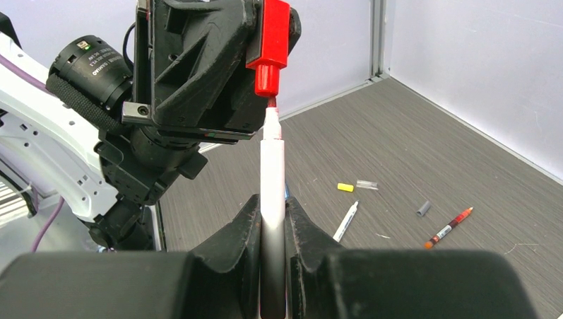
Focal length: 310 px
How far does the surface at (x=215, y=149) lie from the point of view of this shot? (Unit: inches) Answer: About 31.6 inches
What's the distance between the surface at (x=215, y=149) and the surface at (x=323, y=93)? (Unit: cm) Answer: About 38.2 centimeters
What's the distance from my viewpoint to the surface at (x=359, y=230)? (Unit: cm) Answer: About 55.2 centimeters
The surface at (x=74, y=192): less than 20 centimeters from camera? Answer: Nope
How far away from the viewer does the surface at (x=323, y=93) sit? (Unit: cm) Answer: About 95.5 centimeters
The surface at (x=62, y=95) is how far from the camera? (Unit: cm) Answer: About 23.7 centimeters
